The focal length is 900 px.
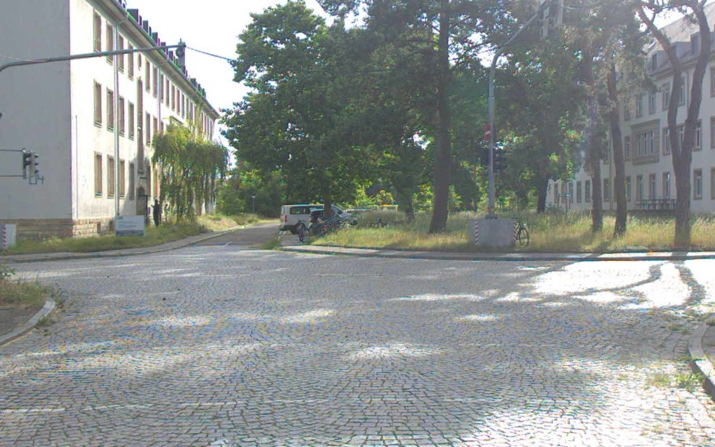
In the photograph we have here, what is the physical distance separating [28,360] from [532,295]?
902cm

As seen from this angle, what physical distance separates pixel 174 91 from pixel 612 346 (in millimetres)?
67166

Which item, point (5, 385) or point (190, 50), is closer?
point (5, 385)

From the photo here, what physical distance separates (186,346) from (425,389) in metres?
3.59

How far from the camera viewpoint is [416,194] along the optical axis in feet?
234

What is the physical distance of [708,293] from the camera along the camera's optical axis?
1667cm

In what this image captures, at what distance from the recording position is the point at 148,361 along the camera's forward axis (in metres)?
9.19

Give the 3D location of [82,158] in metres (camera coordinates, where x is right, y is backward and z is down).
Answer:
(-13.07, -43.26, -2.97)

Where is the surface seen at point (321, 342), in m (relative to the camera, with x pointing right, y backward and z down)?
(-0.40, -10.08, 1.27)

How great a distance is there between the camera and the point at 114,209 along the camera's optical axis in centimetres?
5044

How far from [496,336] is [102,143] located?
40029 mm

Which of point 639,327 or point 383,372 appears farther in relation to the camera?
point 639,327

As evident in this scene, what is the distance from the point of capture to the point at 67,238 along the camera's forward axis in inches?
1614

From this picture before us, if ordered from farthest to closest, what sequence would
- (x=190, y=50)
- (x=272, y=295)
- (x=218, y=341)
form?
1. (x=190, y=50)
2. (x=272, y=295)
3. (x=218, y=341)

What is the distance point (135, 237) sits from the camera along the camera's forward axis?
39.7 metres

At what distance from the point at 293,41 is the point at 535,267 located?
30.7m

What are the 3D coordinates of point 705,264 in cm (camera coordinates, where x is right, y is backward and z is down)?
(927, -2358, 104)

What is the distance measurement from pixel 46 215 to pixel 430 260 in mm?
22474

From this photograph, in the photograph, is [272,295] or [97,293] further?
[97,293]

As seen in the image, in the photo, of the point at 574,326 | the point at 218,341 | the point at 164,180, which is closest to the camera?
the point at 218,341

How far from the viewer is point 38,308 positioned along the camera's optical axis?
13481 millimetres

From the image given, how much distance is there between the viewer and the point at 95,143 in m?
46.0

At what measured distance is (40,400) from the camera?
296 inches
